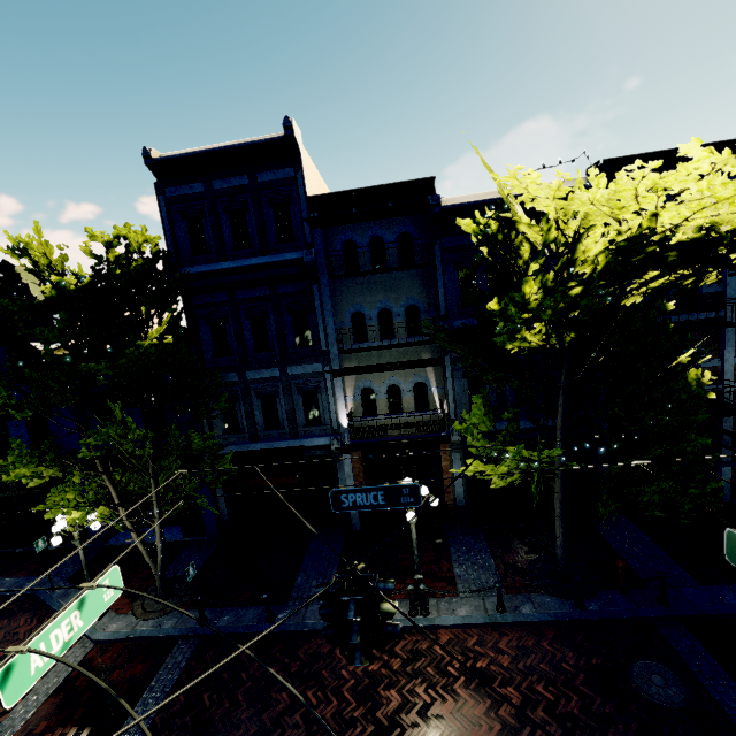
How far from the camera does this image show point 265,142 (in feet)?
39.7

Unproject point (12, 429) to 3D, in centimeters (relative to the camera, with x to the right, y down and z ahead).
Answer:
(-1444, 250, 1493)

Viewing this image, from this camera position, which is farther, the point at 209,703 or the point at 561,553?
the point at 561,553

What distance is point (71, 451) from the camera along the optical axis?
14.3m

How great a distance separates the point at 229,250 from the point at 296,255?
259 cm

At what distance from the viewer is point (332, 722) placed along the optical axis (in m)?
7.66

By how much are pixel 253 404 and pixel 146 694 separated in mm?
8376

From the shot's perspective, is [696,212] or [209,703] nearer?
[696,212]

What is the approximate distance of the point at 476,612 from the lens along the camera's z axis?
9742 mm

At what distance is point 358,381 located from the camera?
1370 cm

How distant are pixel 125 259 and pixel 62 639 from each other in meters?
8.02

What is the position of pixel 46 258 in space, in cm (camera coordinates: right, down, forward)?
(-790, -270, 905)

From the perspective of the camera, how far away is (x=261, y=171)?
12570 millimetres

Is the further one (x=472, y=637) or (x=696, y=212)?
(x=472, y=637)

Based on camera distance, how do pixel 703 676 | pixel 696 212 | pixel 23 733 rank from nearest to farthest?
pixel 696 212
pixel 703 676
pixel 23 733

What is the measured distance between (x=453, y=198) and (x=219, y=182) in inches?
317

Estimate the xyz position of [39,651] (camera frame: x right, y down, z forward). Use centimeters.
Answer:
(-359, 310, 402)

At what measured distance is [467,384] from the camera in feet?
43.2

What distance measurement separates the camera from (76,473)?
9.81 metres

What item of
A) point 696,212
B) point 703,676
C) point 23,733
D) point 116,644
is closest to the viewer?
point 696,212

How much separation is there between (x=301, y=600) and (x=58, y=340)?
9.49 meters

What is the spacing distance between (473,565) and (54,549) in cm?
1699

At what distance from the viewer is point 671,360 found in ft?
28.7
